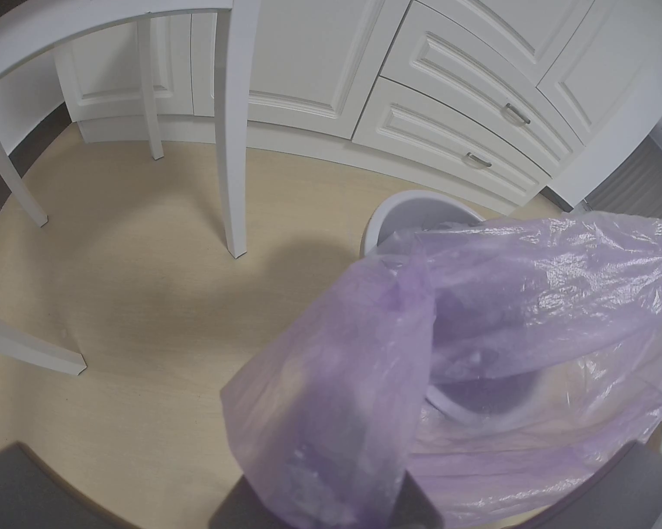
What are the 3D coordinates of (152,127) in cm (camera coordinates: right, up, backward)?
(-40.2, 31.4, -37.3)

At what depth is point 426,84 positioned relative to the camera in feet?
1.34

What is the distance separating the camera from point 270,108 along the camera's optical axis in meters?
0.45

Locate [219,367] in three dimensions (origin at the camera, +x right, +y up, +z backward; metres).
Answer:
(-0.162, -0.150, -0.285)

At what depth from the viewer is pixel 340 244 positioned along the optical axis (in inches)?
18.44

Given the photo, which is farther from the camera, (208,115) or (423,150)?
(423,150)

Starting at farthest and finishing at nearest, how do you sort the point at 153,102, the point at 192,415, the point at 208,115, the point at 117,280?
the point at 208,115 > the point at 153,102 > the point at 117,280 > the point at 192,415

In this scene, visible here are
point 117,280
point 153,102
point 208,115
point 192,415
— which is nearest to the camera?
point 192,415

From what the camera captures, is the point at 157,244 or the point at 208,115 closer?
the point at 157,244

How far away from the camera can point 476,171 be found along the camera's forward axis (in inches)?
24.78

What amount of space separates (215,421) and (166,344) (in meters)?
0.13

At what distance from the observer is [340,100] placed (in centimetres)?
45.2

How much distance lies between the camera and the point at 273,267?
394 mm

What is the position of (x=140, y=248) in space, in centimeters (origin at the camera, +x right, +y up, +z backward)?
(-34.6, 3.1, -33.0)

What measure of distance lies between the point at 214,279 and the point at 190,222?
13.7 centimetres

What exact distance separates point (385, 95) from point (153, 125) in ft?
1.75

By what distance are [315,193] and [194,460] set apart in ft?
1.84

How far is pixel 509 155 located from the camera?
1.838 feet

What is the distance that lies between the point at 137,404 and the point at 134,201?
394 mm

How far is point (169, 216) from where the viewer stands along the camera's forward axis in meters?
0.38

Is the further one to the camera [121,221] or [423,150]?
[423,150]

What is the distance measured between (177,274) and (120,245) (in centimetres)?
14.3

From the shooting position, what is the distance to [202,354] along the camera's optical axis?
0.29m
